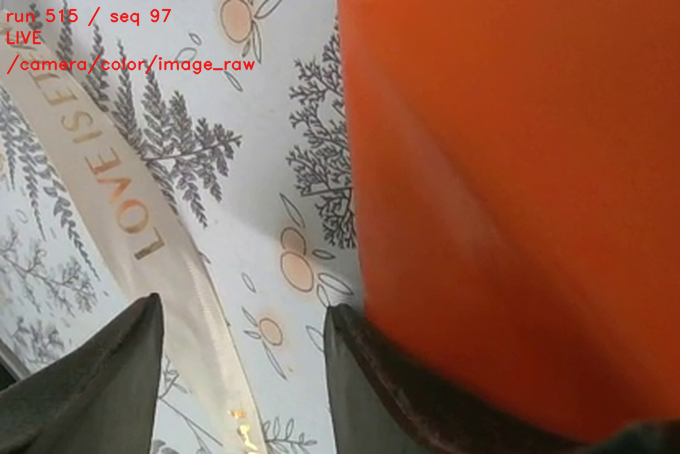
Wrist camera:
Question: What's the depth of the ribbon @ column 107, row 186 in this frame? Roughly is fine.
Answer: 19 cm.

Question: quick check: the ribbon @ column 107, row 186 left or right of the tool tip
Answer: Left.

